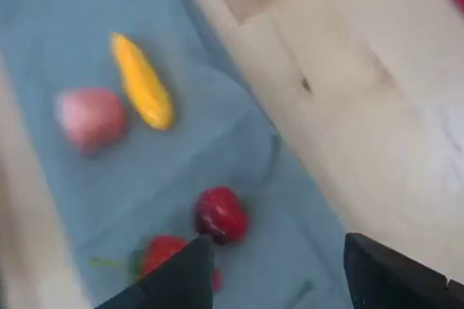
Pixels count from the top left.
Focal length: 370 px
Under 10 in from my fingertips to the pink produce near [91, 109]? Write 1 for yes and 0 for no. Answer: 1
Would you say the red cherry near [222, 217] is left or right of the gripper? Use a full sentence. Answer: Aligning the TCP with the red cherry near [222, 217] requires a shift to the left.
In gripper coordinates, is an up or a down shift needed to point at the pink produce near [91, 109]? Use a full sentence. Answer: For pointing at the pink produce near [91, 109], the required vertical shift in the gripper's own frame is up.
